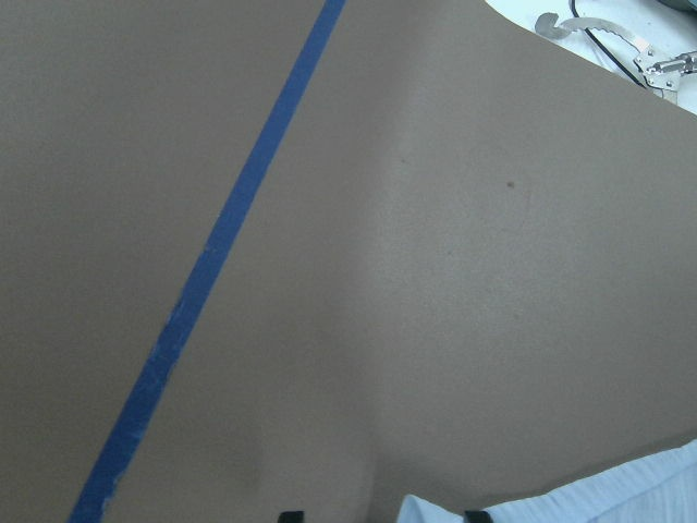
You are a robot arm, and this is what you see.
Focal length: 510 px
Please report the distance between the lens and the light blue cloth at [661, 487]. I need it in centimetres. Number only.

22.4

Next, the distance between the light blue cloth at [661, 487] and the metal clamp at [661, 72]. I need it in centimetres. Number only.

40.8

